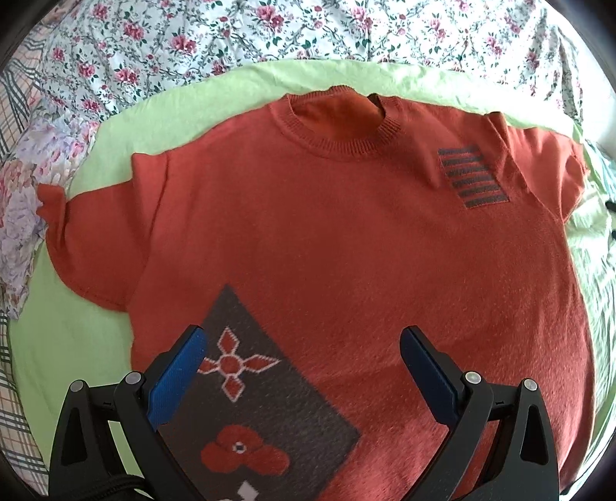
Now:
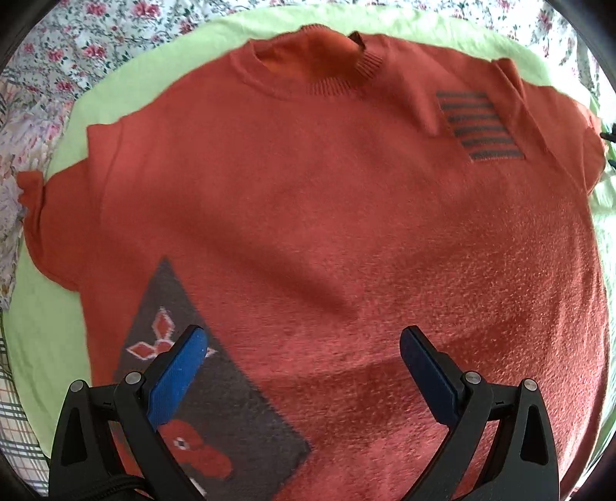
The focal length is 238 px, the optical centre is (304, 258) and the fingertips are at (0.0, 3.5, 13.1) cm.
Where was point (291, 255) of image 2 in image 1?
[334, 282]
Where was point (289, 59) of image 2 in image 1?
[321, 118]
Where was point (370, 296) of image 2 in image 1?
[397, 312]
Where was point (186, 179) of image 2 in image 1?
[237, 217]
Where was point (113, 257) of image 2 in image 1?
[169, 282]
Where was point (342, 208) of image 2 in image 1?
[370, 247]
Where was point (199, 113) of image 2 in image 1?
[245, 159]
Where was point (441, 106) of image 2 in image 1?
[443, 163]
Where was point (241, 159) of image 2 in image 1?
[287, 204]
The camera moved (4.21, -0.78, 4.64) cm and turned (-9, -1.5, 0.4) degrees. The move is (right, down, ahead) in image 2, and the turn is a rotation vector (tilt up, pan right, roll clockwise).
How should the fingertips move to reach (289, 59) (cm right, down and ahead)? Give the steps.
In image 1: (321, 118)
Lens distortion: too large to triangulate
Estimated depth ~ 18.8 cm
Right of the camera ~ -1.6 cm
Down from the camera ~ -21.2 cm
From the fingertips = (right, down, depth) - fingertips = (-1.6, -21.2, 18.8) - (0.0, 3.5, 13.1) = (-1.6, -24.7, 5.7) cm
Between the fingers? no
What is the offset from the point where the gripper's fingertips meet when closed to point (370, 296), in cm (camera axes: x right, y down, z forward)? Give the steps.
In image 1: (397, 312)
Lens distortion: too large to triangulate
Estimated depth ~ 13.9 cm
Right of the camera ~ 4.1 cm
Down from the camera ~ 2.3 cm
From the fingertips = (right, down, depth) - fingertips = (4.1, 2.3, 13.9) - (0.0, 3.5, 13.1) = (4.1, -1.2, 0.8) cm
Between the fingers? maybe
